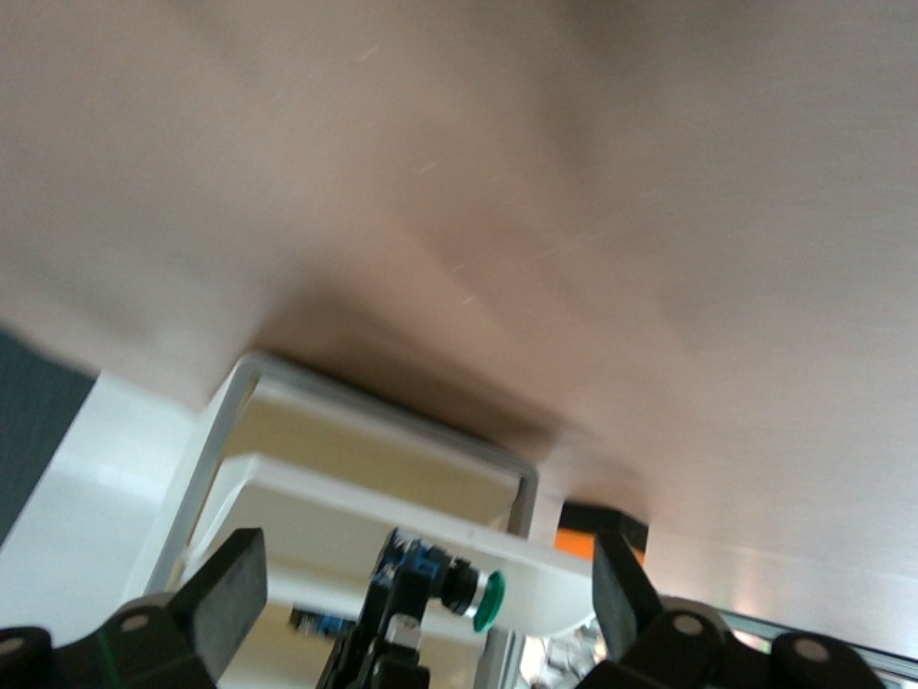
The button near 485,600 sits 17 cm from the gripper's fingertips.
